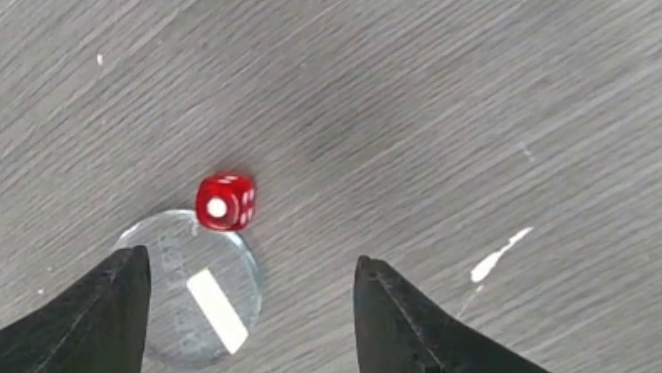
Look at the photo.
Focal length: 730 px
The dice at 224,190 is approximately 0.8 in in width.
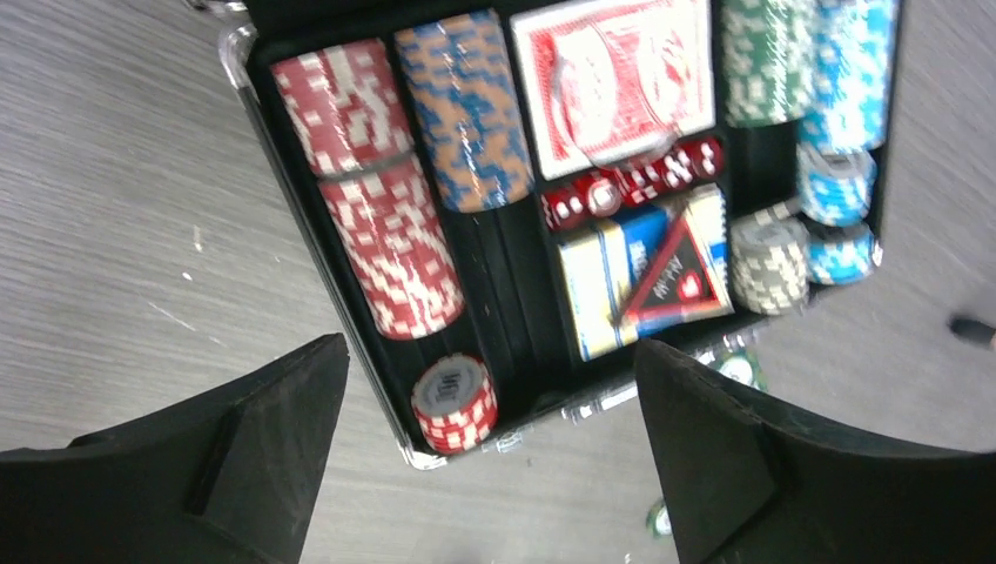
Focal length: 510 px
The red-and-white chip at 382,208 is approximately 1.5 in in width.
